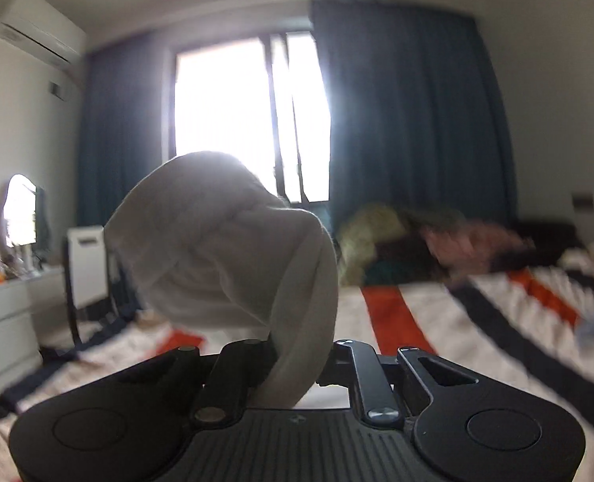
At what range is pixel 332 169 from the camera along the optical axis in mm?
1728

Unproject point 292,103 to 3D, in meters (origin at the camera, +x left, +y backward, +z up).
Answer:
(0.030, -1.946, 0.976)

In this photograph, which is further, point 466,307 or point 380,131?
point 380,131

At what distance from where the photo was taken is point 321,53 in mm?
1688

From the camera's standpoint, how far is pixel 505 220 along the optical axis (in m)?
1.728

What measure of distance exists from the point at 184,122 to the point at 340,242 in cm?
146.7

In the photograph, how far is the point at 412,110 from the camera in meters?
1.696

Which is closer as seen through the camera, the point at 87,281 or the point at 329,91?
the point at 87,281

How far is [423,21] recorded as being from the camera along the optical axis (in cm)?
161.9

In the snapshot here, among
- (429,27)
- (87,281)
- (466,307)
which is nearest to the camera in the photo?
(466,307)

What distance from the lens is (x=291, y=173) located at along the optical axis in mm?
1991

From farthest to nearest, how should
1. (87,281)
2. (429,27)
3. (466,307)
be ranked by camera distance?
(429,27) > (87,281) > (466,307)

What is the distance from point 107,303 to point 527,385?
190.9cm

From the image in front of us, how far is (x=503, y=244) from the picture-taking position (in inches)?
48.02

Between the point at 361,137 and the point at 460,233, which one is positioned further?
the point at 361,137

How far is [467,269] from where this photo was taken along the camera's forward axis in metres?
1.184

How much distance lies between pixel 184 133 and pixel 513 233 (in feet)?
7.374

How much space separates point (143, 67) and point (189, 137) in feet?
2.367

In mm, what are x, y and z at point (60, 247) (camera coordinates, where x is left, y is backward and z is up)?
(1733, -1661, -15)

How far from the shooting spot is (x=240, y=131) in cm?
199.7

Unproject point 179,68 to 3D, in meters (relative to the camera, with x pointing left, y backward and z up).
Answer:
(0.939, -1.961, 1.405)

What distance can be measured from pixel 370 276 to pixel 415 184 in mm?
784

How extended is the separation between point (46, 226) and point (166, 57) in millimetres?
1547
